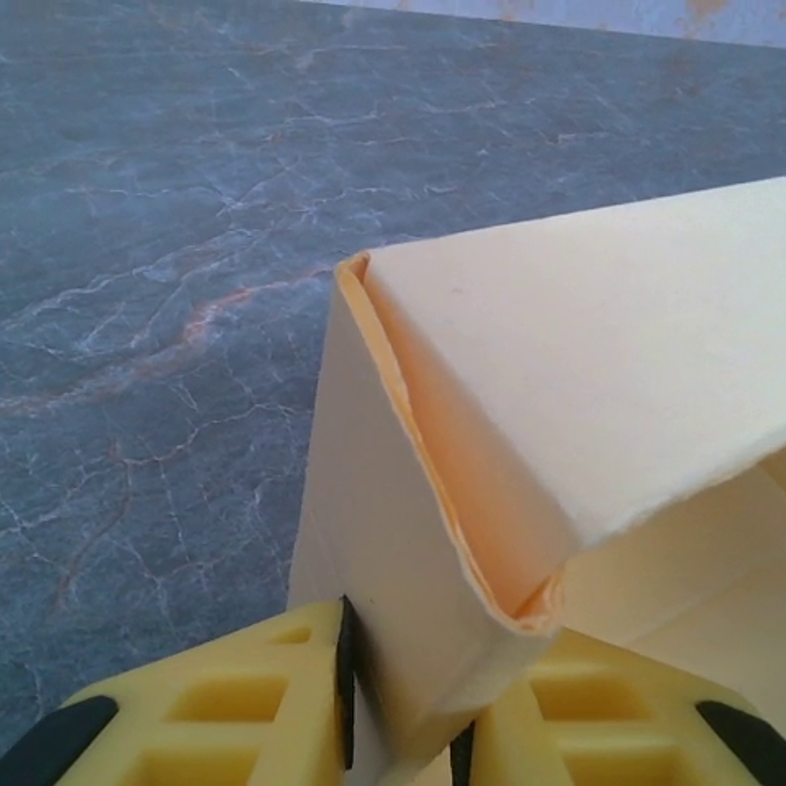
### left or right for the paper box located at [616, 329]
(A) right
(B) left
(A)

